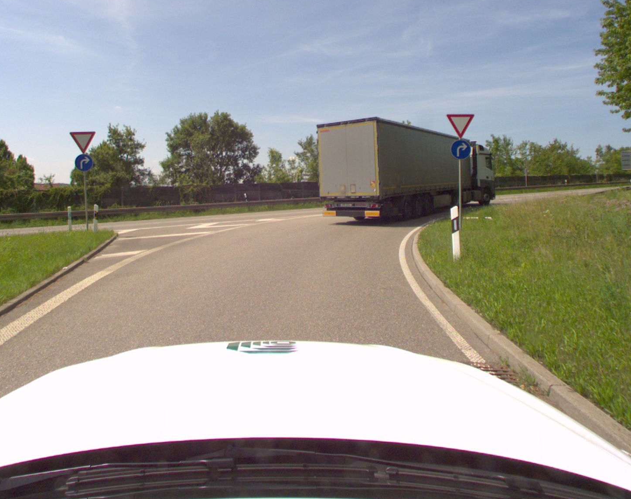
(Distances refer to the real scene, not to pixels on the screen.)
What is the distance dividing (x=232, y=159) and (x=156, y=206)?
17.4 metres

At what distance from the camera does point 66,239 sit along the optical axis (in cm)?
1062

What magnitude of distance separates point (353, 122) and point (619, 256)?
33.3 ft

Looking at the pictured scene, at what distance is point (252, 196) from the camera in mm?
31032

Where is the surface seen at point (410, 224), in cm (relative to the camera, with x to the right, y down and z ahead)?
(347, -98, 1662)

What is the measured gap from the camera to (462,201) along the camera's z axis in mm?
25638

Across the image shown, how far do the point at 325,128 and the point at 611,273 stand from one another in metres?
11.5

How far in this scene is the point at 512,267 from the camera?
699cm

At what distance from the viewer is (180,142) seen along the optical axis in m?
38.4

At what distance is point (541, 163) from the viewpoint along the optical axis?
222 feet

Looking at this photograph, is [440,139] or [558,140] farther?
[558,140]

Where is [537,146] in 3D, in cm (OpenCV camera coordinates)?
(2990, -1425, 6117)

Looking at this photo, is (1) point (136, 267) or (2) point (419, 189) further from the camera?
(2) point (419, 189)

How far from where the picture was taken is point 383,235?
13415 millimetres

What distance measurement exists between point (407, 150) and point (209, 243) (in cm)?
997

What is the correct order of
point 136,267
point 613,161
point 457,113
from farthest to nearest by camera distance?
1. point 613,161
2. point 457,113
3. point 136,267

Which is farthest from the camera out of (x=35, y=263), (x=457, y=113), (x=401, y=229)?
(x=401, y=229)

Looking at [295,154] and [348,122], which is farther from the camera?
[295,154]

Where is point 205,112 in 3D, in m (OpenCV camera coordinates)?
(-10.77, -13.06, 38.80)

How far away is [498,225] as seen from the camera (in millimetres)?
13744

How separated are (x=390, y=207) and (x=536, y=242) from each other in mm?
8145

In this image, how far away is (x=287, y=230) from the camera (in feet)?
49.3

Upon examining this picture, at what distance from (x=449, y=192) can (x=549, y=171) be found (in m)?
47.5
